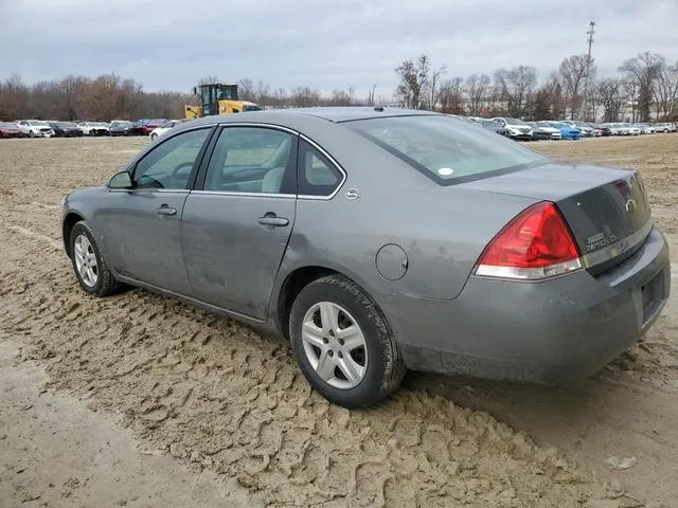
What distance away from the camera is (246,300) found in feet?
11.5

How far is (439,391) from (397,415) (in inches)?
13.4

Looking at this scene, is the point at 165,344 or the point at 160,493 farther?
the point at 165,344

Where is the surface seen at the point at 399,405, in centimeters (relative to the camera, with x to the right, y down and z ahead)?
(32, 81, 317)

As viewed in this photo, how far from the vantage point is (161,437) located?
2.95 m

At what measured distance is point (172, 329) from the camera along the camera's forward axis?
14.1 feet

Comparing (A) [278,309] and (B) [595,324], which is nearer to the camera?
(B) [595,324]

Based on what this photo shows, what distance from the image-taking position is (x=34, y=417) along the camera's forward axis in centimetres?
319

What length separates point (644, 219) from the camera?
308 cm

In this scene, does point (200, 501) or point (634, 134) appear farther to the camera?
point (634, 134)

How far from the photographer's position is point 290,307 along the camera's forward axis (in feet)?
11.1

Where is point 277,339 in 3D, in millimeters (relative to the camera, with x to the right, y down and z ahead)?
(-424, 584, 4082)

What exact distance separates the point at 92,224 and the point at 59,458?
93.2 inches

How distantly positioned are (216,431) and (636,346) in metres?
2.62

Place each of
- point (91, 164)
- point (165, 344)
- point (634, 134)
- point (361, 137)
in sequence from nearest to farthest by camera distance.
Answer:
1. point (361, 137)
2. point (165, 344)
3. point (91, 164)
4. point (634, 134)

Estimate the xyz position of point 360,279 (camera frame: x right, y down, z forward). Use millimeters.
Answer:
(104, 124, 2848)

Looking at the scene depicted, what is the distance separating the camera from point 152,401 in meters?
3.30

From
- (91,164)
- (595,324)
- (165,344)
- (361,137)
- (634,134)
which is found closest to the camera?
(595,324)

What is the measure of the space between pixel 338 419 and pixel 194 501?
33.5 inches

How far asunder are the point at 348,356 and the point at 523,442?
0.94 meters

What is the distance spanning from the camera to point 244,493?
253cm

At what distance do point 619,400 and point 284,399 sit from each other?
1787mm

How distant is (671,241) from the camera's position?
6.44m
